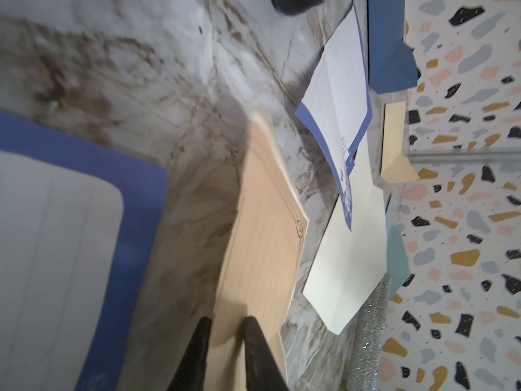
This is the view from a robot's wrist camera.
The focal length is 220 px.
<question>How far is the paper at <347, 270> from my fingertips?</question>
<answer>Close to 261 mm.</answer>
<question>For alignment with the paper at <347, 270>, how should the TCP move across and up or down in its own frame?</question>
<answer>Move 161 mm right and 123 mm down.</answer>
